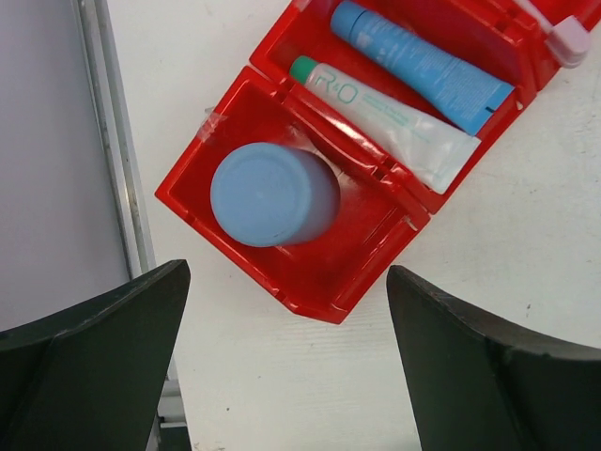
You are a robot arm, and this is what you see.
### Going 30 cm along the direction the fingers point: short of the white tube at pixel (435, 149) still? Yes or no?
No.

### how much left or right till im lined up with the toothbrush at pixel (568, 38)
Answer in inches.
7 in right.

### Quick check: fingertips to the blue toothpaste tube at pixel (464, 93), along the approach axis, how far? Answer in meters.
0.17 m.

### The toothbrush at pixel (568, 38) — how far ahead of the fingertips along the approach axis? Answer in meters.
0.16 m.

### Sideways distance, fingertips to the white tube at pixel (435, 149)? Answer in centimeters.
10 cm right.

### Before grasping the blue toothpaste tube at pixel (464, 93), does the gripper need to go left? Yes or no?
No.

